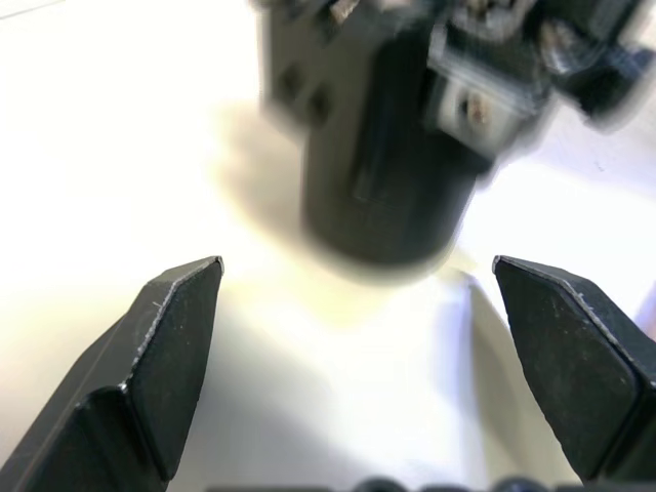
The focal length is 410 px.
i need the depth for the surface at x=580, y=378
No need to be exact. 7 cm
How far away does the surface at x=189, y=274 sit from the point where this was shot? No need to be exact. 8 cm
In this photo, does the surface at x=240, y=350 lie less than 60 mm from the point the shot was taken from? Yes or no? no
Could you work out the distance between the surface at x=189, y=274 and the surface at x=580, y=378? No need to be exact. 7 cm
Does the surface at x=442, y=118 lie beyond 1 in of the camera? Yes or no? yes
